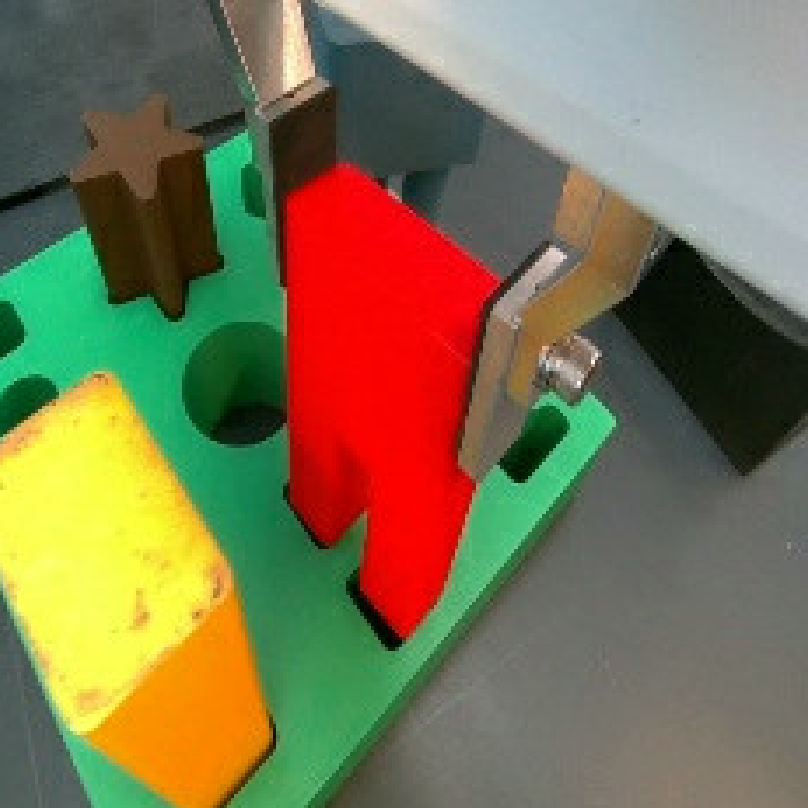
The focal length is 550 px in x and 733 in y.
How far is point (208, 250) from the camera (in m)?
0.261
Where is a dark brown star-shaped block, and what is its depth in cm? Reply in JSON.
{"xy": [141, 197], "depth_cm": 21.5}
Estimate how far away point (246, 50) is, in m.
0.130
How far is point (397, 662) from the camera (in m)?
0.198
